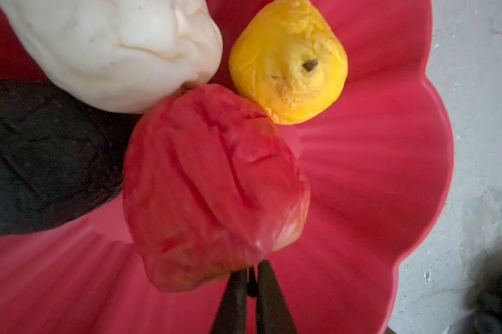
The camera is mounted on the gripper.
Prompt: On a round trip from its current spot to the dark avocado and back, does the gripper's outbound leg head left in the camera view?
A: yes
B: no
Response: A

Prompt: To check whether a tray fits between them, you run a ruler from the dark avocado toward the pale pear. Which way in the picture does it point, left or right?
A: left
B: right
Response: B

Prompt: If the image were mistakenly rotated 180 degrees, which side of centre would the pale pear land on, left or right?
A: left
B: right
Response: B

